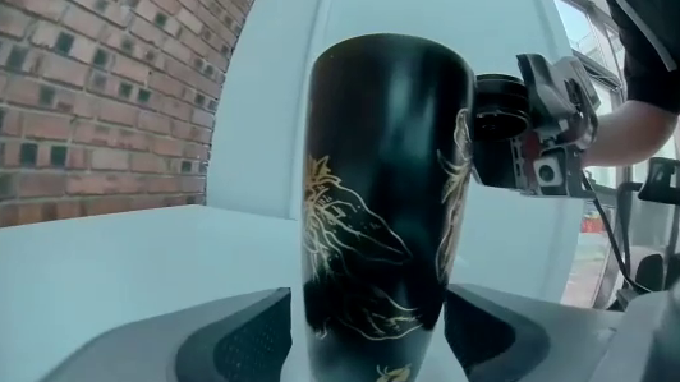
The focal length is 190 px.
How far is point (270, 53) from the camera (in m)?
0.584
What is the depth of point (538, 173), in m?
0.153
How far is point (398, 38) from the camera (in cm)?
6.2
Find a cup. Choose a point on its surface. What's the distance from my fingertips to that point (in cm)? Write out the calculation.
Where the fingertips would meet: pixel (379, 283), depth ≈ 11.0 cm
Cup: pixel (381, 216), depth ≈ 7.1 cm
Forward = object depth - fingertip depth = 7.1 - 11.0 = -3.9 cm
Right of the fingertips ≈ -0.2 cm
Down from the fingertips ≈ -4.5 cm
Straight-line distance = sqrt(forward^2 + right^2 + down^2) = sqrt((-3.9)^2 + (-0.2)^2 + (-4.5)^2) = 6.0 cm
